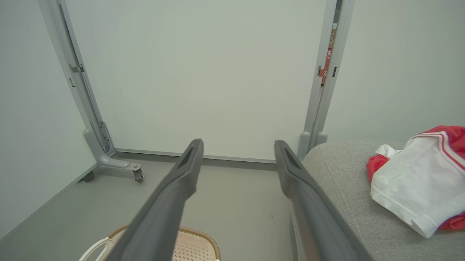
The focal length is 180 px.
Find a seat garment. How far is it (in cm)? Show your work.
Position in the image: (417, 184)
Endpoints: (416, 135), (416, 231)
Apparent size = 231 − 135 = 96 px
Real size ≈ 13.2 cm
Depth = focal length × real size / apparent size = 180 × 13.2 / 96 = 24.8 cm
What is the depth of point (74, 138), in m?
0.700
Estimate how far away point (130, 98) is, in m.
0.794
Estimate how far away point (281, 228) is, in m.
0.611
